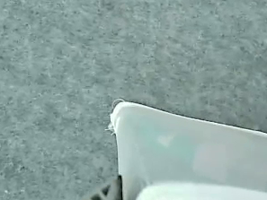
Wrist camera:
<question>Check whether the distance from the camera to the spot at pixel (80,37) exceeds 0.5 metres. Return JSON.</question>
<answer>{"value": false}</answer>
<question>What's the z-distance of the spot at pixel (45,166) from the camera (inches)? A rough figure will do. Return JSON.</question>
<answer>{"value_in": 12}</answer>
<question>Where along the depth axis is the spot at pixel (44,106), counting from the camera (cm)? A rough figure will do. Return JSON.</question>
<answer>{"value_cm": 32}</answer>
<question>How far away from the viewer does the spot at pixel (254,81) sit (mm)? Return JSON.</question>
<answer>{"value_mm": 341}</answer>
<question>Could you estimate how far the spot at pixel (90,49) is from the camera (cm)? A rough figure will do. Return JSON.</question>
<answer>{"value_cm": 34}</answer>
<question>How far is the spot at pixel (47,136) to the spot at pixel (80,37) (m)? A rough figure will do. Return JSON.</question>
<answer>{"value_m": 0.09}</answer>
